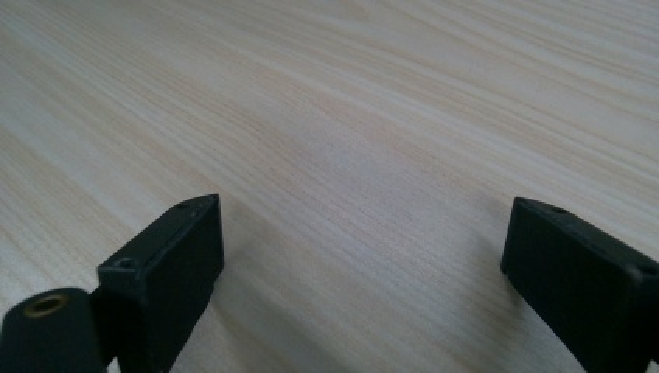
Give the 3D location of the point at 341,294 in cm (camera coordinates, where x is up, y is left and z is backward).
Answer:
(-3.2, -0.4, -9.9)

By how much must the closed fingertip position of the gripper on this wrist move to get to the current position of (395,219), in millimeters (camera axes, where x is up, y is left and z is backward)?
(-4, -13, 2)

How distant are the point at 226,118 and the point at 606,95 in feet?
0.493

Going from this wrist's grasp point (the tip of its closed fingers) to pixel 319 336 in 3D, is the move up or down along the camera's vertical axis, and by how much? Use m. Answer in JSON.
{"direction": "down", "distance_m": 0.036}

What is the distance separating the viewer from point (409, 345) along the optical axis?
9.3 cm

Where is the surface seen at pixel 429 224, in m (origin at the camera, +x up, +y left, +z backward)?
(-0.012, -0.033, -0.109)

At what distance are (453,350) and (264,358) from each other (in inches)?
2.03

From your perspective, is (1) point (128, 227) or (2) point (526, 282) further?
(1) point (128, 227)

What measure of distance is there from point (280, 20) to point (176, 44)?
48mm

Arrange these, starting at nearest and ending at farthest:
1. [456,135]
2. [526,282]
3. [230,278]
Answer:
[526,282] < [230,278] < [456,135]

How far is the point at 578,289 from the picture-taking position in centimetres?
6.3

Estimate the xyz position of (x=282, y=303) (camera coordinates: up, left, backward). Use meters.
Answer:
(-0.034, 0.014, -0.099)

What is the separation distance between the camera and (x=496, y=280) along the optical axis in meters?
0.101

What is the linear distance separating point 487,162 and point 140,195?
12.1 centimetres

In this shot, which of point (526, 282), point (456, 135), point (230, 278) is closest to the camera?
point (526, 282)

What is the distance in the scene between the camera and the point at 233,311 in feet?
0.321

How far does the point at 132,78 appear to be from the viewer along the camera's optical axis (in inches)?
5.53

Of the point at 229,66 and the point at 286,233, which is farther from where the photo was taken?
the point at 229,66

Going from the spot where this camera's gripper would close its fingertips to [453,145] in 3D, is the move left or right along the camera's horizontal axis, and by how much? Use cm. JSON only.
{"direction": "right", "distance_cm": 3.6}

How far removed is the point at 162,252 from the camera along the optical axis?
0.204ft

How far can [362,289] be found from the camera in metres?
0.100

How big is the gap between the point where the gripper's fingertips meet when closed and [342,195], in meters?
0.006

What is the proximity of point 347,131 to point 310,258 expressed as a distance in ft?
0.164

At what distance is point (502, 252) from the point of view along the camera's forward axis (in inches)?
4.12

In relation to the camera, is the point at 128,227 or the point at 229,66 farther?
the point at 229,66

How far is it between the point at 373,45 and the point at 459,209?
0.269 ft

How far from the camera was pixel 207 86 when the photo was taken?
0.452ft
